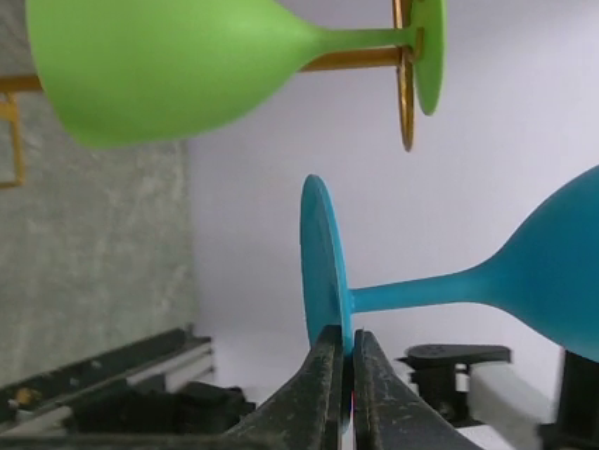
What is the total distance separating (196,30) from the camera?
0.238 m

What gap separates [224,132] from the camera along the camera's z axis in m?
0.905

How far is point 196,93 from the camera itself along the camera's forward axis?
249 millimetres

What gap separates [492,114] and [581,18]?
19.2cm

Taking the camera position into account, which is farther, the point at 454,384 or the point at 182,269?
the point at 182,269

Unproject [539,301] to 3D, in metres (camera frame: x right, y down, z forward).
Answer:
(0.075, 0.024, 0.164)

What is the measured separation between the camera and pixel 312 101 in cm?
88.2

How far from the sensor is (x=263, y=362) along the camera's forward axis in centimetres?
89.3

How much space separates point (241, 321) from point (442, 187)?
38.6 centimetres

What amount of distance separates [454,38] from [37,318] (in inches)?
27.11

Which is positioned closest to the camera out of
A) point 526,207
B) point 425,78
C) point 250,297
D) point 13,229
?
point 425,78

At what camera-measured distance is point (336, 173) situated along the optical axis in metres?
0.874

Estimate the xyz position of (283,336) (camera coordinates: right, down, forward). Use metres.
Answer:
(-0.026, 0.182, 0.888)

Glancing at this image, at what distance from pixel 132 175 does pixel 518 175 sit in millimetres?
554

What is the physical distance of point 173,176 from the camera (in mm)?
818

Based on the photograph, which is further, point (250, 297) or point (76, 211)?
point (250, 297)

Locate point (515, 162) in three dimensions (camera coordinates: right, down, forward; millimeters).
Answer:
(332, -97, 828)

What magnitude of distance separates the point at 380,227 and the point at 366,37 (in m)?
0.612

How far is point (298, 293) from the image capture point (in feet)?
2.891

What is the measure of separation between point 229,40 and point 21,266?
13.39 inches

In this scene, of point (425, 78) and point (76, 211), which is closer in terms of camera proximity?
point (425, 78)

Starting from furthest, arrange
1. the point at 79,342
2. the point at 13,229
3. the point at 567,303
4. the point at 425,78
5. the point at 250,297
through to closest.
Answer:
the point at 250,297
the point at 79,342
the point at 13,229
the point at 425,78
the point at 567,303

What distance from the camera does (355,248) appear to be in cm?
86.9
